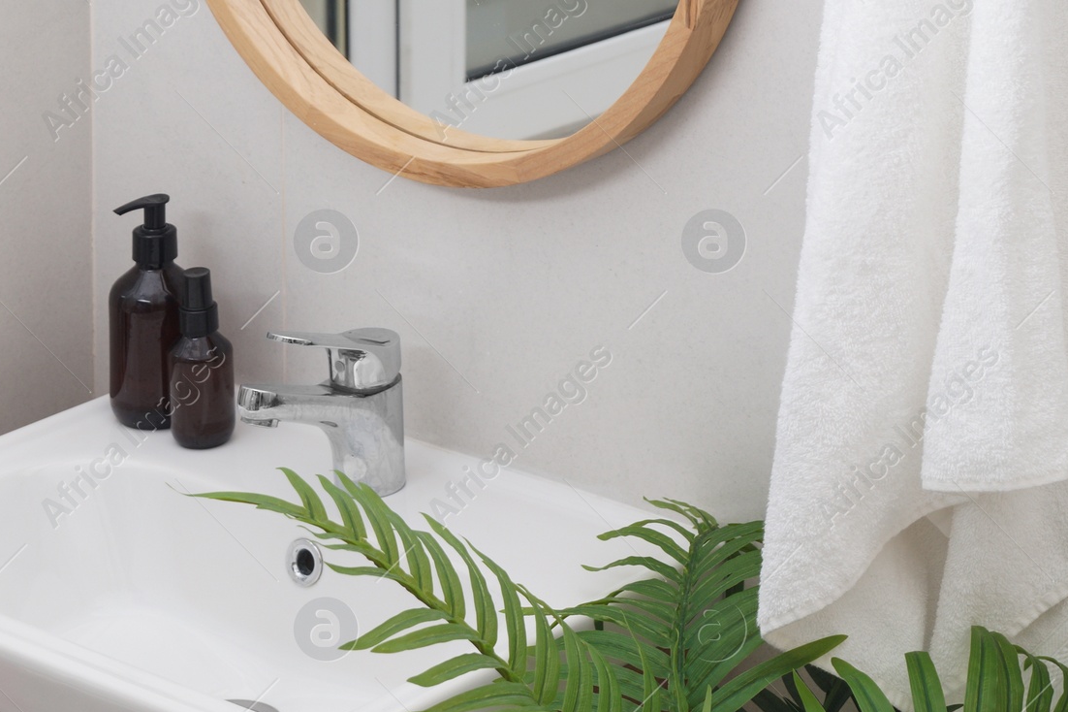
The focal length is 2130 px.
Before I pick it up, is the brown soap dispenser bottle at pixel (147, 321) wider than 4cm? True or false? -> true
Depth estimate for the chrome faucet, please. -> 170cm
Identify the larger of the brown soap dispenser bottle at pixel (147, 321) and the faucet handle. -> the brown soap dispenser bottle
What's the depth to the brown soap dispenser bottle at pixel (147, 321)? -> 180cm
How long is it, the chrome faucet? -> 15cm
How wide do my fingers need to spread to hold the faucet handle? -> 5cm
